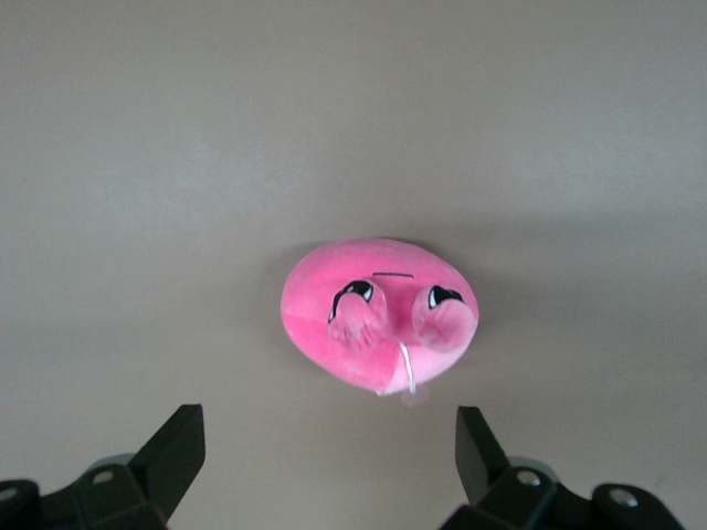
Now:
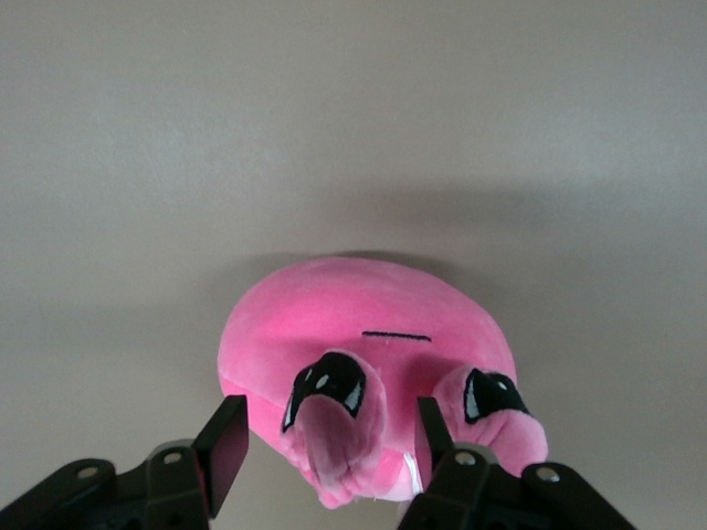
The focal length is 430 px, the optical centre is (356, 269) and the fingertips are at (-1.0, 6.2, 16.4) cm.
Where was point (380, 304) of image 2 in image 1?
[383, 257]
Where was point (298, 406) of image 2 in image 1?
[337, 303]
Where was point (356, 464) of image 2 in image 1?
[368, 323]
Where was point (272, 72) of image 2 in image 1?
[308, 121]
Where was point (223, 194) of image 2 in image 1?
[277, 203]
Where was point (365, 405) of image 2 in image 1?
[373, 298]
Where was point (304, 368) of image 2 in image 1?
[339, 294]
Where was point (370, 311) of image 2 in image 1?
[377, 262]
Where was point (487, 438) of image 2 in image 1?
[439, 314]
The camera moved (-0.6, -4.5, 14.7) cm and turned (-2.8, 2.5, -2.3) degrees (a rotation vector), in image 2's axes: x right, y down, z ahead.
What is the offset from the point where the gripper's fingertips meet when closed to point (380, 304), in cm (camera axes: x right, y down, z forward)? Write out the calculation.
Same point in image 1: (383, 257)
Lens distortion: small
Without the rotation = (383, 257) rotated by (2.8, -2.5, 2.3) degrees = (365, 237)
Parallax in y = 237 - 304 = -67 px
Pixels from centre = 237 - 269 = -32 px
Depth = (focal length × move down - pixels from centre × move ahead) / parallax = (430 × (-4.5) - (-32) × 14.7) / (-67) = (-1935 - (-470.4)) / (-67) = -1464.6 / (-67) = 21.9 cm
Right of the camera = (x - centre x) × depth / focal length = (380 - 356) × 21.9 / 430 = 1.2 cm
Down from the camera = (y - centre y) × depth / focal length = (304 - 269) × 21.9 / 430 = 1.8 cm
From the fingertips = (right, down, depth) - fingertips = (1.2, 1.8, 21.9) - (-1.0, 6.2, 16.4) = (2.2, -4.4, 5.5) cm
Between the fingers? no
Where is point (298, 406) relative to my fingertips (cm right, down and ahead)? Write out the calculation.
Same point in image 1: (337, 303)
Lens distortion: small
Without the rotation = (337, 303) rotated by (2.8, -2.5, 2.3) degrees = (317, 281)
Parallax in y = 281 - 406 = -125 px
Pixels from centre = 281 - 269 = 12 px
Depth = (focal length × move down - pixels from centre × move ahead) / parallax = (430 × (-4.5) - 12 × 14.7) / (-125) = (-1935 - 176.4) / (-125) = -2111.4 / (-125) = 16.9 cm
Right of the camera = (x - centre x) × depth / focal length = (298 - 356) × 16.9 / 430 = -2.3 cm
Down from the camera = (y - centre y) × depth / focal length = (406 - 269) × 16.9 / 430 = 5.4 cm
From the fingertips = (right, down, depth) - fingertips = (-2.3, 5.4, 16.9) - (-1.0, 6.2, 16.4) = (-1.3, -0.8, 0.5) cm
Between the fingers? maybe
